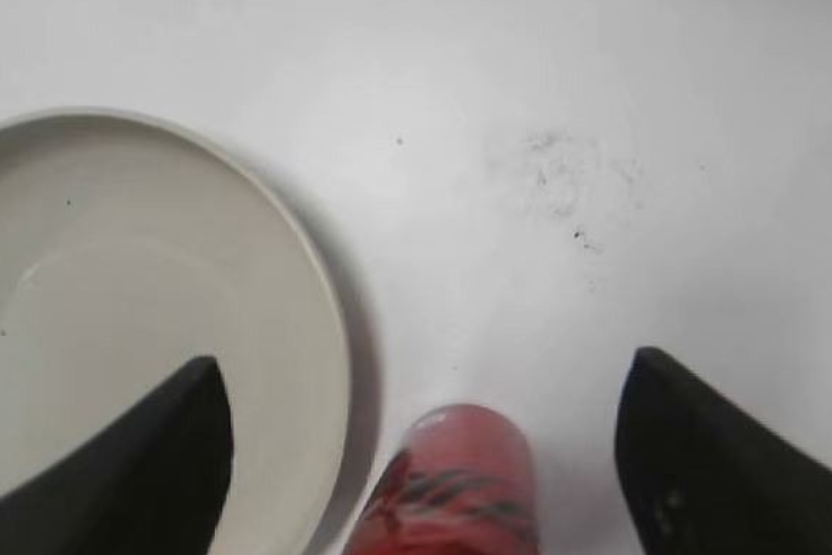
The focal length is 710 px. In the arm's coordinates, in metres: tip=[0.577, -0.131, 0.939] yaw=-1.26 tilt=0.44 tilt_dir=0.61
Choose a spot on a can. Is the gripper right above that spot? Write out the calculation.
Can: at (441, 552)
Spot straight below the gripper: (478, 327)
Gap right in the picture ≈ -0.002 m
Gap up in the picture ≈ -0.037 m
Picture right, in the arm's axes = (cos(yaw), sin(yaw)) = (cos(-1.26), sin(-1.26)) = (0.306, -0.952)
Picture up, in the arm's axes = (-sin(yaw), cos(yaw)) = (0.952, 0.306)
Move = gap right * picture right + gap up * picture up = -0.002 * (0.306, -0.952) + (-0.037) * (0.952, 0.306) = (-0.036, -0.009) m
New position = tip + move = (0.577, -0.131) + (-0.036, -0.009) = (0.541, -0.140) m
Length of the move = sqrt((-0.036)^2 + (-0.009)^2) = 0.037 m
Lined up (within 0.02 m)? 0.037 >= 0.02, so no
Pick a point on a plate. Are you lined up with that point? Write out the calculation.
Plate: at (134, 254)
Spot straight below the gripper: (478, 327)
Gap right in the picture ≈ -0.132 m
Gap up in the picture ≈ 0.029 m
Picture right, in the arm's axes = (cos(yaw), sin(yaw)) = (cos(-1.26), sin(-1.26)) = (0.306, -0.952)
Picture up, in the arm's axes = (-sin(yaw), cos(yaw)) = (0.952, 0.306)
Move = gap right * picture right + gap up * picture up = -0.132 * (0.306, -0.952) + 0.029 * (0.952, 0.306) = (-0.013, 0.135) m
New position = tip + move = (0.577, -0.131) + (-0.013, 0.135) = (0.564, 0.004) m
Length of the move = sqrt((-0.013)^2 + 0.135^2) = 0.136 m
Lined up (within 0.02 m)? 0.136 >= 0.02, so no
